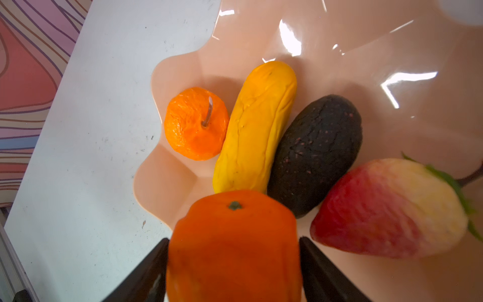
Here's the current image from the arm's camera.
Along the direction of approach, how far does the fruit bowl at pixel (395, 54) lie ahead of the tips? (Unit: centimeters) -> Approx. 6.6 cm.
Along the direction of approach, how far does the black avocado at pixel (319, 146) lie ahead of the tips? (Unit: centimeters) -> Approx. 3.6 cm.
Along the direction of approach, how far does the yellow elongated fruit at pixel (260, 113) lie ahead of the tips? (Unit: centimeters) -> Approx. 6.3 cm.
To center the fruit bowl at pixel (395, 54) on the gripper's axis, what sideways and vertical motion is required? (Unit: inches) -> Shift 4.4 in to the right and 3.5 in up.
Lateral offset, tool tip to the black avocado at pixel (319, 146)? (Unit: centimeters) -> That's 5.7 cm to the right.
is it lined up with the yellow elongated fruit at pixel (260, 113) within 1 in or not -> No.
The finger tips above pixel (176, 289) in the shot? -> Yes.
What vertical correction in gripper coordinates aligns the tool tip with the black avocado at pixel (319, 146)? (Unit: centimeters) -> The gripper should go 4.1 cm up.
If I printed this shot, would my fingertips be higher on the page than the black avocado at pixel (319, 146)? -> No.
